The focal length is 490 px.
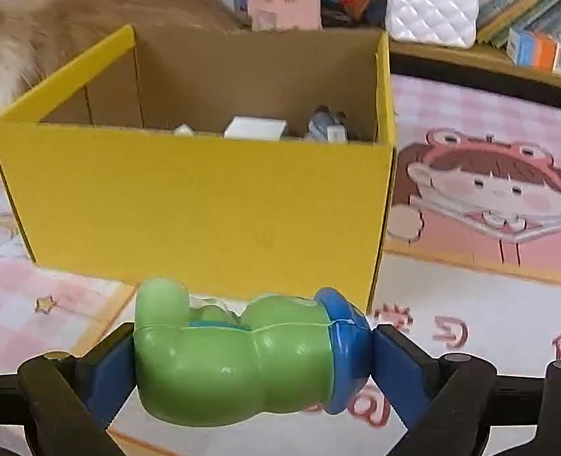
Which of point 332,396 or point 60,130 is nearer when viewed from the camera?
point 332,396

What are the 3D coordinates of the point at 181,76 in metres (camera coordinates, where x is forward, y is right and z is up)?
(0.448, -0.093, 0.143)

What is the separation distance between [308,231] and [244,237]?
3.6 centimetres

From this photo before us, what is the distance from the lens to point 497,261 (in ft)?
1.129

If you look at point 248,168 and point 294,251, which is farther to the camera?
point 294,251

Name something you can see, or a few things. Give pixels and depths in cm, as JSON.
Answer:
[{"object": "green toy", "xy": [238, 353], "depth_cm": 12.4}]

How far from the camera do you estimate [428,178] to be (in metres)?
0.432

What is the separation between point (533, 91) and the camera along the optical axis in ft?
2.050

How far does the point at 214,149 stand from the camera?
0.798 ft

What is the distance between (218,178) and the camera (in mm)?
253

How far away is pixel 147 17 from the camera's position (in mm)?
511

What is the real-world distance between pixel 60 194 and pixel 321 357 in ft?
0.718

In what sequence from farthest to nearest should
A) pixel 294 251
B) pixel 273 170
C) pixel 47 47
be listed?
pixel 47 47 → pixel 294 251 → pixel 273 170

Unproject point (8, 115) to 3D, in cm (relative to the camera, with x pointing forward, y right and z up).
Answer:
(27.5, -17.2, 7.1)

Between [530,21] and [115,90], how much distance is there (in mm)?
564

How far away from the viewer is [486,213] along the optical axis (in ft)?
1.284

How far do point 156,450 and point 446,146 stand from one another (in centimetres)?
39.5

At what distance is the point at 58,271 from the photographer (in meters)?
0.330
